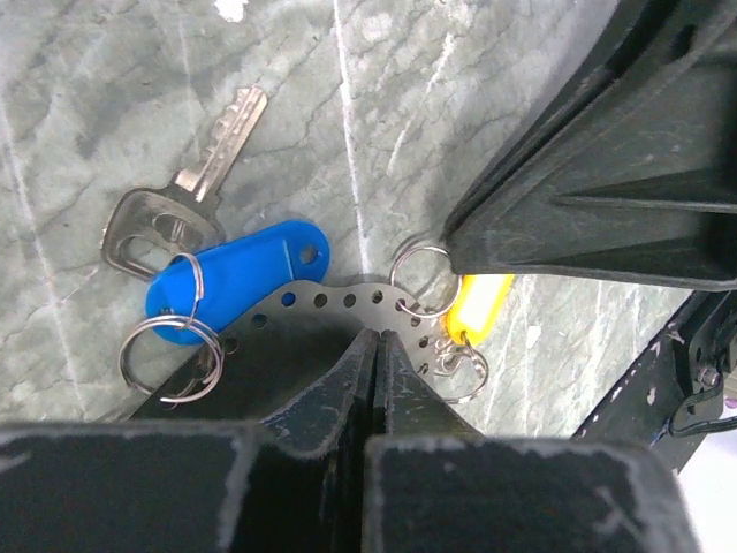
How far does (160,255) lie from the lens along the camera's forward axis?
120 mm

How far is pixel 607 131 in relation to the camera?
121mm

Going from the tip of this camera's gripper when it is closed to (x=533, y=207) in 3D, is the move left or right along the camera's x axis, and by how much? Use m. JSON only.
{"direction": "right", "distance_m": 0.043}

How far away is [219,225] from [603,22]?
16.7 centimetres

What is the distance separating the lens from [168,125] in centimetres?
11.5

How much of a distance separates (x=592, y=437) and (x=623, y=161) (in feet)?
0.577

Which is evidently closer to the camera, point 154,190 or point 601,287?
point 154,190

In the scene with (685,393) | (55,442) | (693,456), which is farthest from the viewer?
(693,456)

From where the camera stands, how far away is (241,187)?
12.6 centimetres

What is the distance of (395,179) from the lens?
15.1 cm

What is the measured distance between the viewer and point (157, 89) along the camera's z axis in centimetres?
11.2

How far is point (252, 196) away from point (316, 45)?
0.042 metres

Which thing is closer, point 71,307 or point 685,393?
point 71,307

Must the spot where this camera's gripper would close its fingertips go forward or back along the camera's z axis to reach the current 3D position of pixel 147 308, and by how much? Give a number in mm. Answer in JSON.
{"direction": "back", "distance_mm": 31}

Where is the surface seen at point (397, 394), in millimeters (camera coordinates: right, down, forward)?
(6, 22, 93)

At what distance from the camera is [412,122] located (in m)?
0.150

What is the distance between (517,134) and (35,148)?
142 millimetres

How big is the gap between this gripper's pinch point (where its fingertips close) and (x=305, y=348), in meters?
0.022

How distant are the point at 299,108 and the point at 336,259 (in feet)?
0.139

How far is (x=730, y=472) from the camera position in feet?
1.316

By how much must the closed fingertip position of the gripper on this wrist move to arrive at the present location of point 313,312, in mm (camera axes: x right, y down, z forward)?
(-19, -8, -8)

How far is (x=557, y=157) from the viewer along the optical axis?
12.8 centimetres

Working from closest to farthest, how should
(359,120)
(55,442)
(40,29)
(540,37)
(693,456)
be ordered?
(55,442), (40,29), (359,120), (540,37), (693,456)

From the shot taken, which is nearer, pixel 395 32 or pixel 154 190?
pixel 154 190

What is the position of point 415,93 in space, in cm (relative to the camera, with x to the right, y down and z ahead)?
(1.4, -5.5, 14.8)

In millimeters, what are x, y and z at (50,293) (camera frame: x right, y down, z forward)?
(-68, 4, 110)
